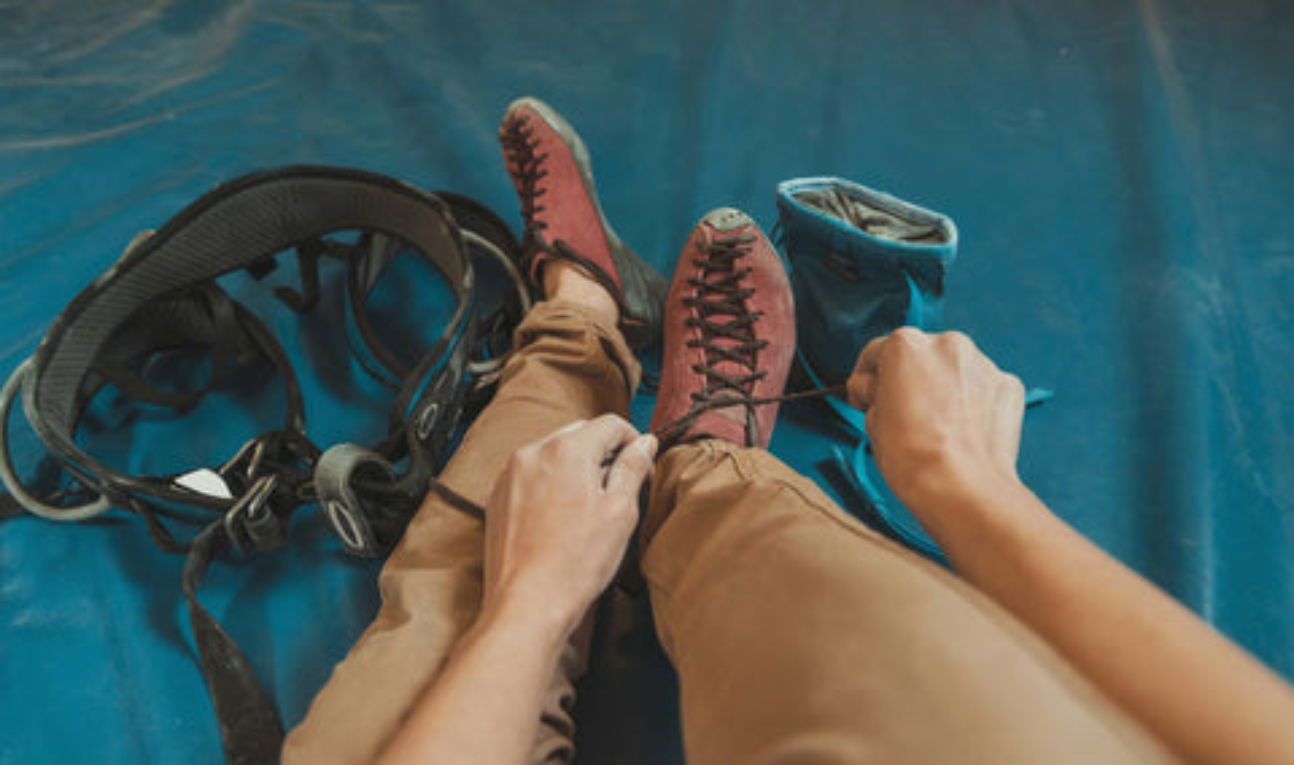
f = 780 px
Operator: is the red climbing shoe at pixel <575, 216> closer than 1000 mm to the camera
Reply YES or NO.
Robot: YES
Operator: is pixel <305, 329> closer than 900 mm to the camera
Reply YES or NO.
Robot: YES
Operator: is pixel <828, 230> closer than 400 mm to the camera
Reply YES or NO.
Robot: NO
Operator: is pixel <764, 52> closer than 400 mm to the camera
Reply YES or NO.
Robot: NO
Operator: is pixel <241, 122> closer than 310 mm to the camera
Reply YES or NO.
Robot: NO
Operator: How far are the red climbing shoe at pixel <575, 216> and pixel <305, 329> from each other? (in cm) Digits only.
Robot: 23
